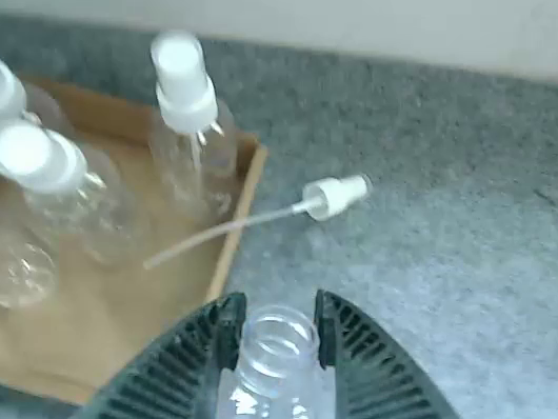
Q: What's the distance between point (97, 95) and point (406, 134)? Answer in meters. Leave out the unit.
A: 0.204
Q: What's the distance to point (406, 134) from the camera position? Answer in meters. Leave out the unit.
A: 0.336
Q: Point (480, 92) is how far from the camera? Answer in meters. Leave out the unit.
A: 0.356
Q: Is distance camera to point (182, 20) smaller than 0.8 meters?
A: Yep
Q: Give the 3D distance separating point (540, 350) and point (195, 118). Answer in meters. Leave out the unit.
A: 0.252
